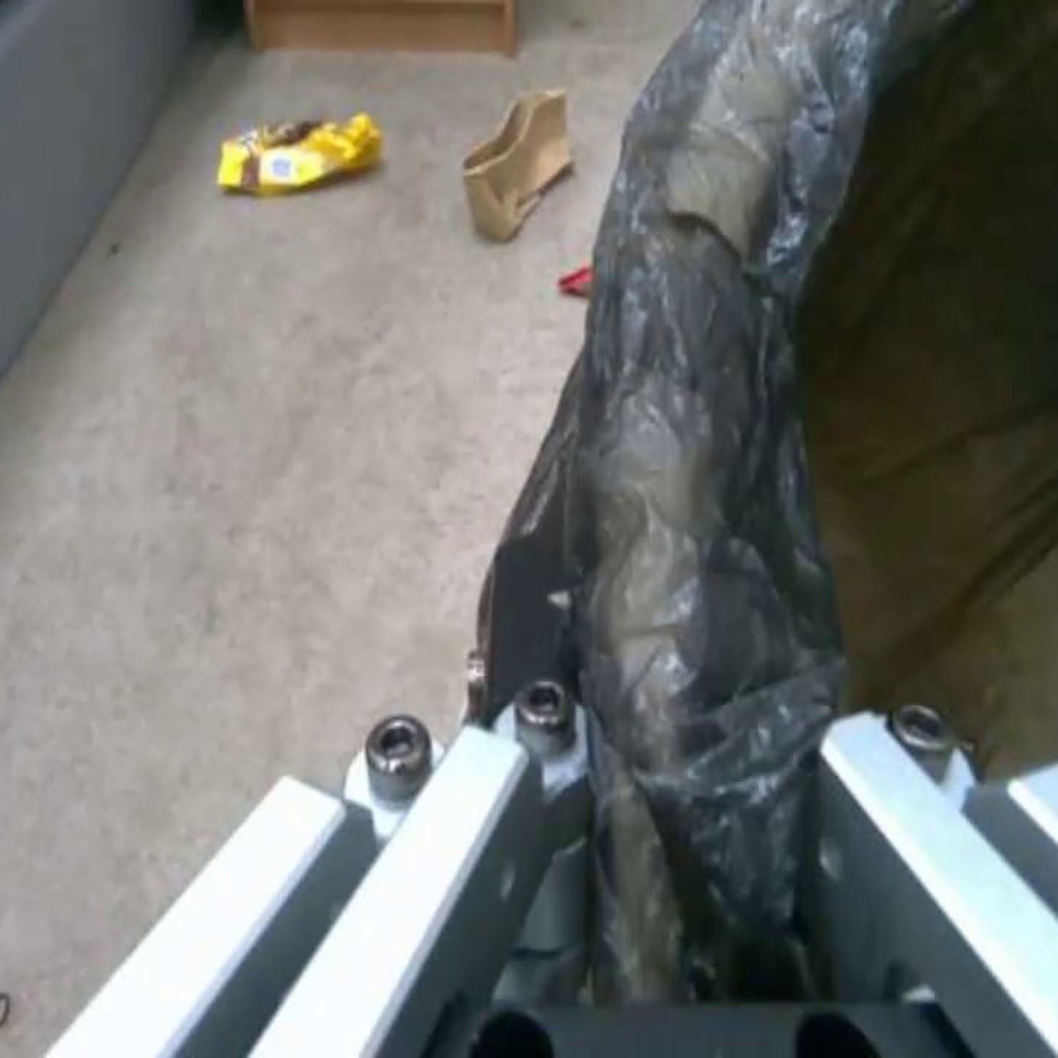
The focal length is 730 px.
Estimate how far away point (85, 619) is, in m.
0.516
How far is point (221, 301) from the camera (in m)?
0.730
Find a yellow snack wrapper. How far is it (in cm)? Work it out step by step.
Pixel: (293, 156)
Opposite edges: (220, 165), (380, 146)
Span in pixels = sqrt((380 - 220)**2 + (165 - 146)**2) = 161 px
Actual span ~ 18.6 cm
Distance = focal length * actual span / span in pixels = 730 * 18.6 / 161 = 84.3 cm
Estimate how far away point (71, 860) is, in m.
0.422
